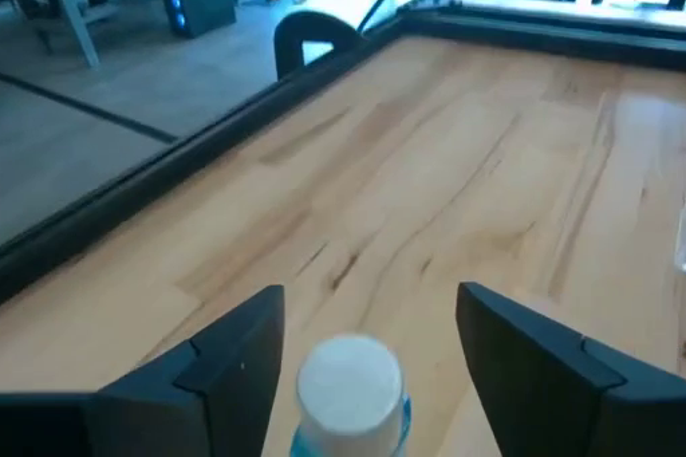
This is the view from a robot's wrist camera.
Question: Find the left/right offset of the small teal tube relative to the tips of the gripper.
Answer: left 0.6 centimetres

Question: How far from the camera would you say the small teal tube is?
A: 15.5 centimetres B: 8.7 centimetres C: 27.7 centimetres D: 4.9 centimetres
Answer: B

